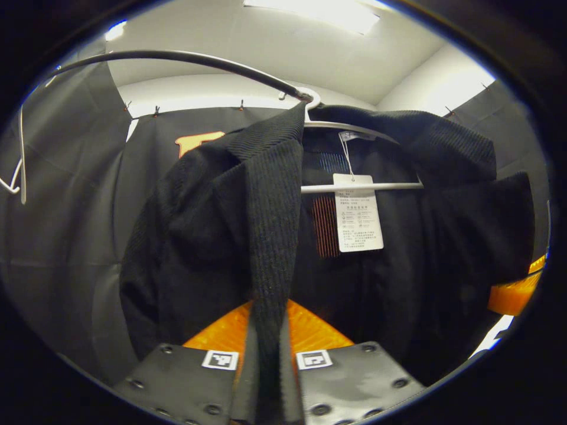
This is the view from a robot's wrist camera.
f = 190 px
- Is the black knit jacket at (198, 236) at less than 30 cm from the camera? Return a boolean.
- True
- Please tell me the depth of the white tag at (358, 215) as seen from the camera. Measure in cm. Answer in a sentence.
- I'd estimate 17.5 cm.
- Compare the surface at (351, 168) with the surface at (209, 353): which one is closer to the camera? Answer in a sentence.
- The surface at (209, 353) is closer to the camera.
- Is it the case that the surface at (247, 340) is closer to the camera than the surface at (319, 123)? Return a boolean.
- True
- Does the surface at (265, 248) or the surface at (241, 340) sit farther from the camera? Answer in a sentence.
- My answer is the surface at (265, 248).
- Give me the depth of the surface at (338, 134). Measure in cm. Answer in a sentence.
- Its depth is about 19.9 cm.
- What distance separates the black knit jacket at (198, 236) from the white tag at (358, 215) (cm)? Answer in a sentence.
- The distance is about 15.9 cm.
